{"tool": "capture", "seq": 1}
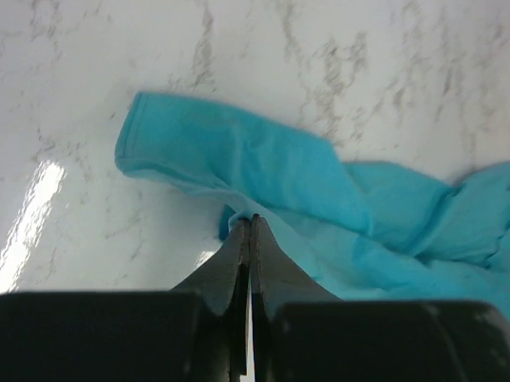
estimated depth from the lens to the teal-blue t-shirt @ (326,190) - 39.4 centimetres
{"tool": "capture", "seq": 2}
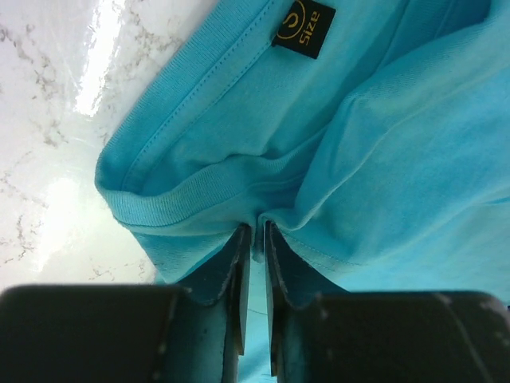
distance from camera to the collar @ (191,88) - 11.7 centimetres
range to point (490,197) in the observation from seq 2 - 18.0 centimetres
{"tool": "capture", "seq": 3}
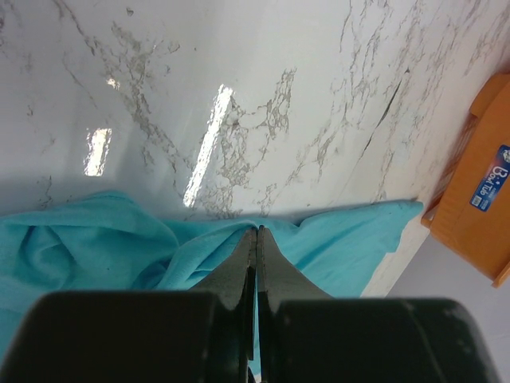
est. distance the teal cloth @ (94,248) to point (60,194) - 3.4 centimetres
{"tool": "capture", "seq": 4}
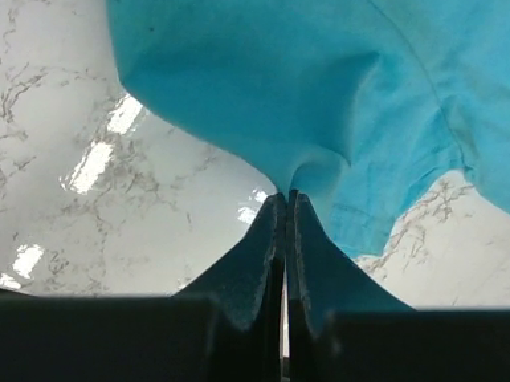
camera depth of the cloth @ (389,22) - 20.8 centimetres
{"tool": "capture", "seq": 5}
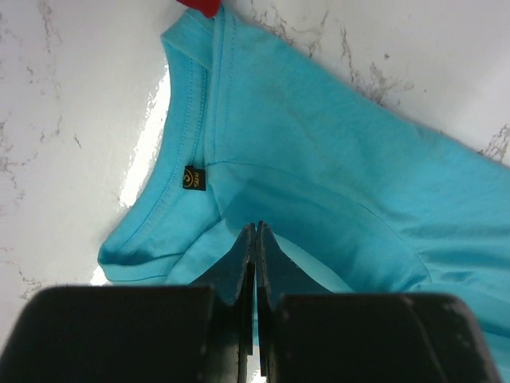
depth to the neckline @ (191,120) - 19.6 centimetres
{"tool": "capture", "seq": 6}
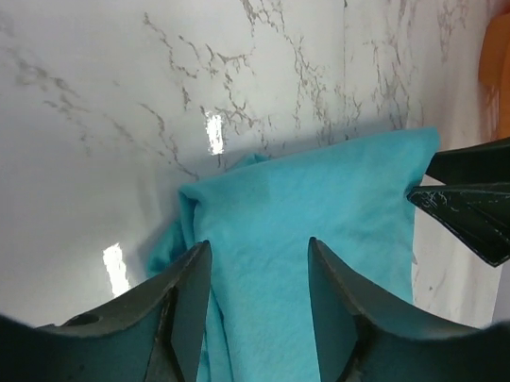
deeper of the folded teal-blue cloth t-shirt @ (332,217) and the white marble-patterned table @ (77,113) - The folded teal-blue cloth t-shirt
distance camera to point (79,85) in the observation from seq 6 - 13.2 centimetres
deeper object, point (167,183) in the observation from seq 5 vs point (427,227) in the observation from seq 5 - Point (427,227) in the observation from seq 5
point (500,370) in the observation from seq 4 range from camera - 3.1 centimetres
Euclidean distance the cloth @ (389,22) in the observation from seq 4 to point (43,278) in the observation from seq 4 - 18.5 centimetres
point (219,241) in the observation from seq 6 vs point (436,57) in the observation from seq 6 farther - Point (436,57) in the observation from seq 6
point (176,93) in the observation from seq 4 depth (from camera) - 19.4 centimetres
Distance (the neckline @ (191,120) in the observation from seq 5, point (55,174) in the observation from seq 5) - 10.2 centimetres
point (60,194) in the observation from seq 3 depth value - 16.1 centimetres
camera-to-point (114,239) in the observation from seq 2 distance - 16.2 centimetres
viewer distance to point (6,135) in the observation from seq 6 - 12.0 centimetres
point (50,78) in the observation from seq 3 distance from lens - 13.2 centimetres
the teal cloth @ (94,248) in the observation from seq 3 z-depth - 17.1 centimetres
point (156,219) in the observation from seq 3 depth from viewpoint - 19.7 centimetres
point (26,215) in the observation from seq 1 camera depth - 32.6 centimetres
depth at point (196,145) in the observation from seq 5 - 20.3 centimetres
